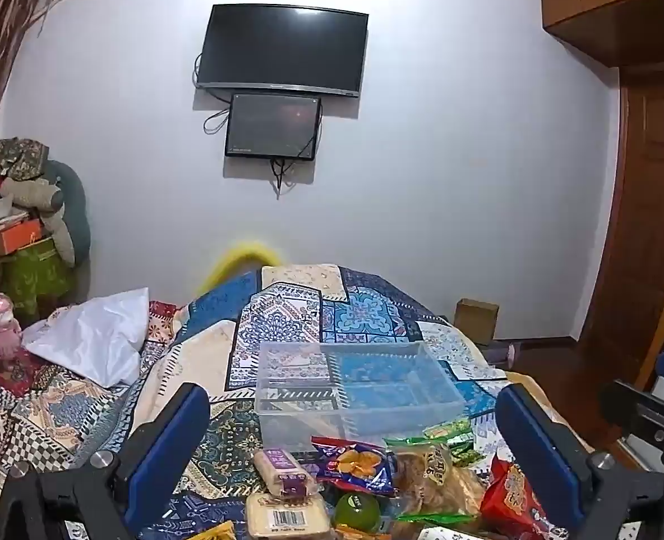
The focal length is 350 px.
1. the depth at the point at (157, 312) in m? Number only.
0.95
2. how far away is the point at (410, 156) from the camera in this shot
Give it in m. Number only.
1.53
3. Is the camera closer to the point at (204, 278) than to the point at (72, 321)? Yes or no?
No
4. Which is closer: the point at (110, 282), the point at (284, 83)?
point at (284, 83)
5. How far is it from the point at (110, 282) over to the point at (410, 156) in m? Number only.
1.62
